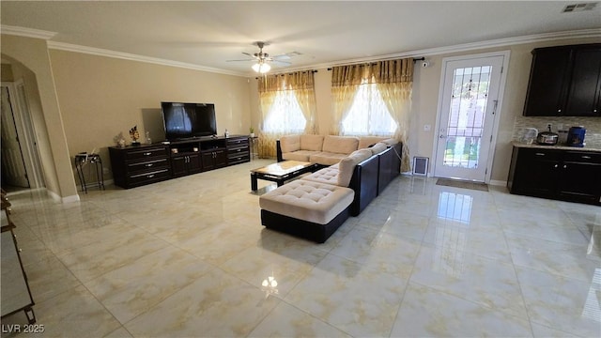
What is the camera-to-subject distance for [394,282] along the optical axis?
83.7 inches

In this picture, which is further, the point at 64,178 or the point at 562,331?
the point at 64,178

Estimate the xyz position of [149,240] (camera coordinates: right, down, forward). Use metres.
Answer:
(-1.75, 0.83, 2.88)

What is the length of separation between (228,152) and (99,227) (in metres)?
3.74

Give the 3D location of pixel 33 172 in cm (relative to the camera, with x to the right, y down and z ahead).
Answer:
(-536, 7, 498)

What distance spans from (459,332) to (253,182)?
358 cm

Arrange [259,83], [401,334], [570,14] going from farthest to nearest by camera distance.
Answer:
[259,83] → [570,14] → [401,334]

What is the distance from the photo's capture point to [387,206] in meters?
3.82

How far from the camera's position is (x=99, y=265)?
2428 millimetres

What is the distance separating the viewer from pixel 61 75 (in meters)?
4.38

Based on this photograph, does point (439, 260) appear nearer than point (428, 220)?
Yes

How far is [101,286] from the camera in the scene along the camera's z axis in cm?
213

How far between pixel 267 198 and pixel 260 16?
2.29 meters

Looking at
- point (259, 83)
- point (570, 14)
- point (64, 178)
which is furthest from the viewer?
point (259, 83)

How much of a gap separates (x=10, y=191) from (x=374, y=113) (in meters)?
7.71

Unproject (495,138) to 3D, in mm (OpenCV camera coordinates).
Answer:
(3655, -572, 4660)

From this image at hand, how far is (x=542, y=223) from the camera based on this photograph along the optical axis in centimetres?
316

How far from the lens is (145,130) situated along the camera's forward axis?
5609mm

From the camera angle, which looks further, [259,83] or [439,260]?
[259,83]

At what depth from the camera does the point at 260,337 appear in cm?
162

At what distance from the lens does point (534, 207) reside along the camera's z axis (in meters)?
3.70

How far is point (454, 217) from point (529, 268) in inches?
43.8

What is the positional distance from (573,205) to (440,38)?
3.29 metres
